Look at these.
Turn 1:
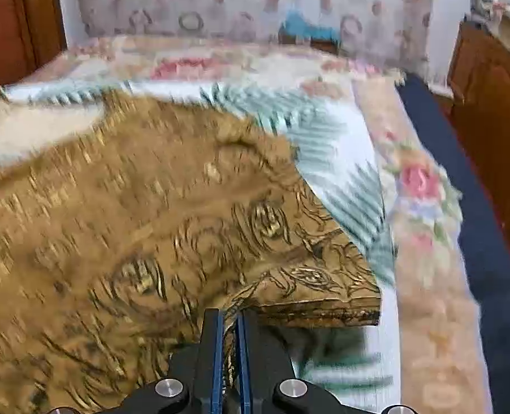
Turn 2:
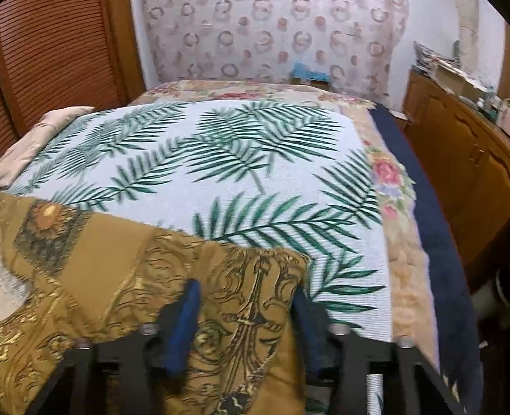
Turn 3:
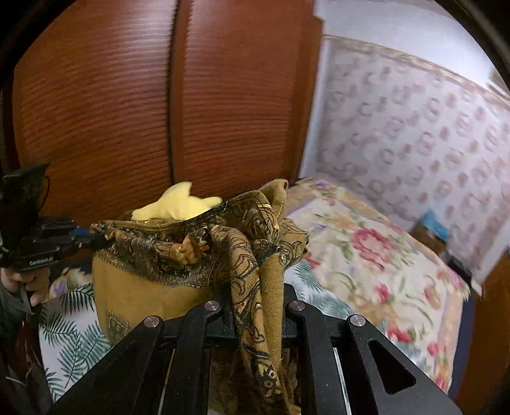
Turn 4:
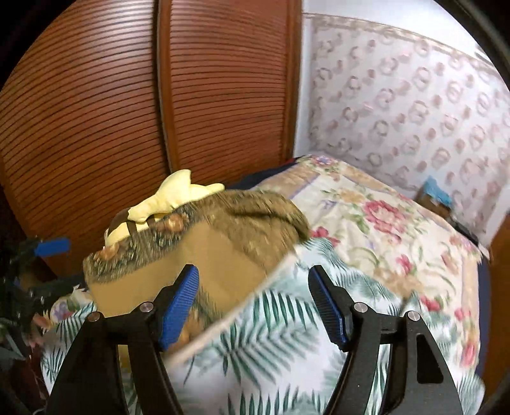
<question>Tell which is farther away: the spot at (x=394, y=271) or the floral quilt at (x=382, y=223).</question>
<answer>the floral quilt at (x=382, y=223)</answer>
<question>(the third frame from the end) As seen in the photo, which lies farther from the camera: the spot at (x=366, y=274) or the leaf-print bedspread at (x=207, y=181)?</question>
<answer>the leaf-print bedspread at (x=207, y=181)</answer>
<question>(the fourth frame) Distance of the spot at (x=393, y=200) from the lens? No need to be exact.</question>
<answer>85cm</answer>
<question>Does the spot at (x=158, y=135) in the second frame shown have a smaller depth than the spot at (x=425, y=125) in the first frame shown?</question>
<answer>yes</answer>
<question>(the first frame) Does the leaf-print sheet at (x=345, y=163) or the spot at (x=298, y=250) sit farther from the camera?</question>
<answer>the leaf-print sheet at (x=345, y=163)</answer>
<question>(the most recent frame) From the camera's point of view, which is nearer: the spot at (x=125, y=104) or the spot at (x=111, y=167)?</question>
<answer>the spot at (x=125, y=104)</answer>
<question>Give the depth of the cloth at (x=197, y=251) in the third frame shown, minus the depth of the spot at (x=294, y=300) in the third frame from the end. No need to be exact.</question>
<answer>6cm</answer>
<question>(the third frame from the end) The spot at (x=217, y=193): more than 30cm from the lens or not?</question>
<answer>no</answer>
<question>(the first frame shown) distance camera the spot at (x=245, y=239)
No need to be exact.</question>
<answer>17cm</answer>
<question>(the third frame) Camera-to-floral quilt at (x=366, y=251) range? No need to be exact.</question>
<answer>79cm</answer>
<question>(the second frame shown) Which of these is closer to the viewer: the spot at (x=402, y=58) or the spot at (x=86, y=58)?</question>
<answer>the spot at (x=86, y=58)</answer>
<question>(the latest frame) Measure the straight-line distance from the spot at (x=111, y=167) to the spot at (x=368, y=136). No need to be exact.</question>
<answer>181cm</answer>
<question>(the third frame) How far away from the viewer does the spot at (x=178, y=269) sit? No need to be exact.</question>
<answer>16cm</answer>
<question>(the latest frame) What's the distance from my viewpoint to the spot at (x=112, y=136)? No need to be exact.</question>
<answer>53cm</answer>
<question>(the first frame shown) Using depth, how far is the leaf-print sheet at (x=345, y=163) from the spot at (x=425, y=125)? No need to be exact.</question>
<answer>81cm</answer>
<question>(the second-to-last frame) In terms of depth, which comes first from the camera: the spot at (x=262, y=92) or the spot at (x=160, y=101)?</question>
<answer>the spot at (x=160, y=101)</answer>
